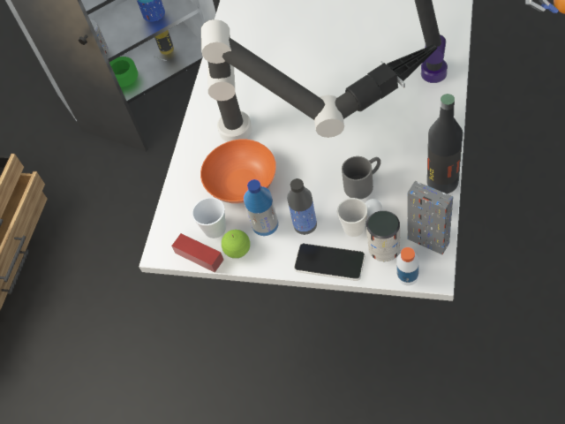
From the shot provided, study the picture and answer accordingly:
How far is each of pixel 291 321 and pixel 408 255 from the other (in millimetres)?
812

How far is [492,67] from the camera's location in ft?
9.437

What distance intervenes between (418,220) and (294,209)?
0.281 meters

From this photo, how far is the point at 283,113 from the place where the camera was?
209.5 centimetres

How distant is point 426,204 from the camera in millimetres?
1667

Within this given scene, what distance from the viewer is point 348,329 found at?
7.840 feet

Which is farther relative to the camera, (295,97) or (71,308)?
(71,308)

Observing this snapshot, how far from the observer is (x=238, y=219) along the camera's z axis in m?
1.929

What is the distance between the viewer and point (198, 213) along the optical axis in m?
1.889

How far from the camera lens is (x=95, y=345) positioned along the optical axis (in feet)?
8.118

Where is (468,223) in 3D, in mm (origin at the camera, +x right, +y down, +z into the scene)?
(598, 38, 2533)

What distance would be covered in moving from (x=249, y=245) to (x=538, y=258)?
1.051 m

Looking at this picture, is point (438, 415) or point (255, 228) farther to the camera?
point (438, 415)

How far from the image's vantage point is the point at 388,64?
73.53 inches

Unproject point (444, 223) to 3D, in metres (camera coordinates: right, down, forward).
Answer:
(0.347, 0.024, 1.685)

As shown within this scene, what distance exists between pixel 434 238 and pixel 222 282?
96.1 cm

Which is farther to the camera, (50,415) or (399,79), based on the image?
(50,415)
